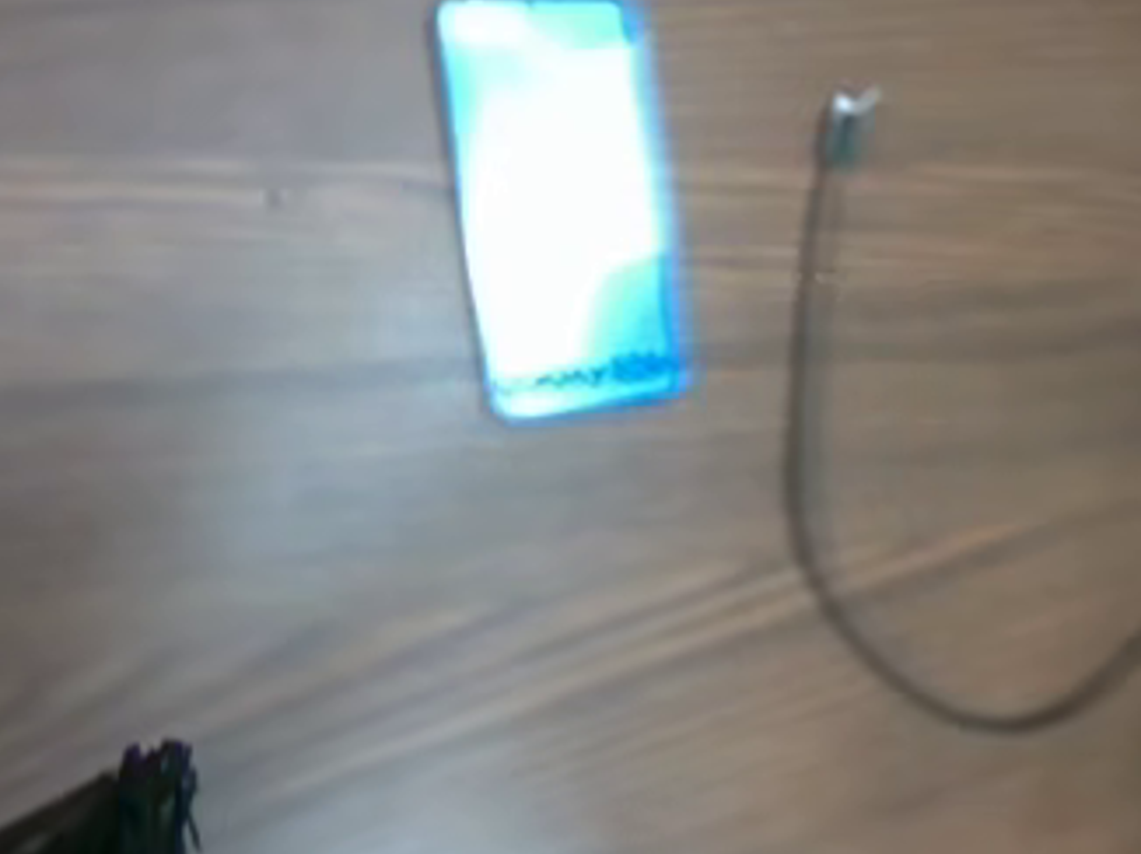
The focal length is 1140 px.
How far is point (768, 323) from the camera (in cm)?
47.4
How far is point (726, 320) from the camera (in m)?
0.466
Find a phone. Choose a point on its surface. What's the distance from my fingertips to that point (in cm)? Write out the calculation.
Where the fingertips would meet: at (727, 831), depth ≈ 9.5 cm
Phone: at (544, 54), depth ≈ 42.9 cm
Forward = object depth − fingertip depth = 42.9 − 9.5 = 33.4 cm
Right of the fingertips ≈ -7.3 cm
Down from the fingertips ≈ -17.5 cm
Total distance = √(forward² + right² + down²) = √(33.4² + (-7.3)² + (-17.5)²) = 38.4 cm
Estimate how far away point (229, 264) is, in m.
0.389
